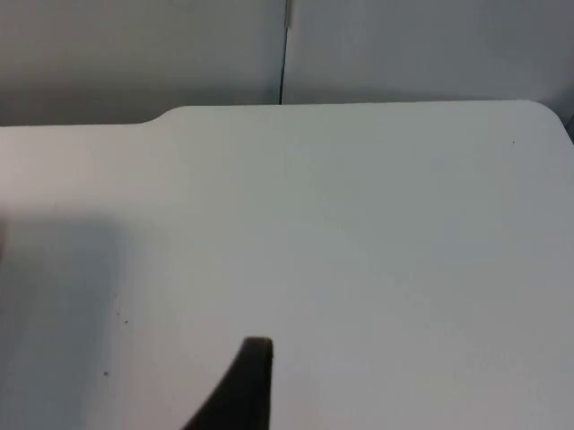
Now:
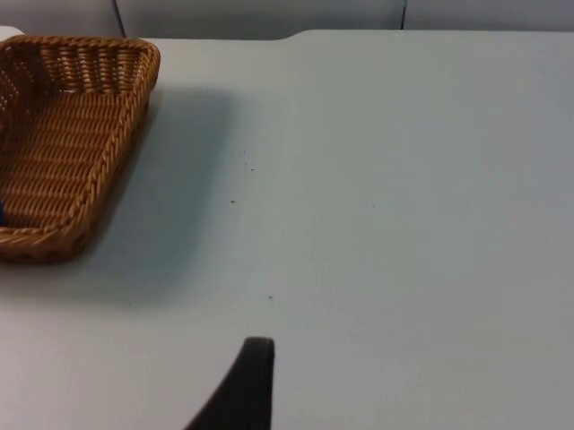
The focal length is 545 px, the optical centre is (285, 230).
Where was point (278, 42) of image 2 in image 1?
[146, 130]
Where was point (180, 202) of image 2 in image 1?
[47, 388]
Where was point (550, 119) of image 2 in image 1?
[436, 229]
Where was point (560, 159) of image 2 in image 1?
[449, 283]
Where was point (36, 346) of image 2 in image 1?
out of view
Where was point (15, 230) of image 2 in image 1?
out of view
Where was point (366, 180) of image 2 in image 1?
[258, 330]
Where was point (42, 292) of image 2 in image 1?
out of view
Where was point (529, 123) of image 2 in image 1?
[417, 235]
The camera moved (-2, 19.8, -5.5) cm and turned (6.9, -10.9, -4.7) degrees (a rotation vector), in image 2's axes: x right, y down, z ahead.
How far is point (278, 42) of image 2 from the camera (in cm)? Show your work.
Match in image 1: (146, 130)
Lens distortion: small
Without the rotation = (146, 130) rotated by (-6.9, 10.9, 4.7) degrees = (259, 192)
Parallax in y = 192 − 42 = 150 px
Pixels from centre = 192 − 230 = -38 px
Depth = (focal length × move down − pixels from centre × move ahead) ÷ parallax = (545 × 19.8 − (-38) × (-5.5)) ÷ 150 = (10791 − 209) ÷ 150 = 10582 ÷ 150 = 70.5 cm
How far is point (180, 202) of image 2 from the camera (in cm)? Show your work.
Match in image 1: (47, 388)
Lens distortion: small
Without the rotation = (47, 388) rotated by (-6.9, 10.9, 4.7) degrees = (141, 433)
Parallax in y = 433 − 202 = 231 px
Pixels from centre = 433 − 230 = 203 px
Depth = (focal length × move down − pixels from centre × move ahead) ÷ parallax = (545 × 19.8 − 203 × (-5.5)) ÷ 231 = (10791 − (-1116.5)) ÷ 231 = 11907.5 ÷ 231 = 51.5 cm
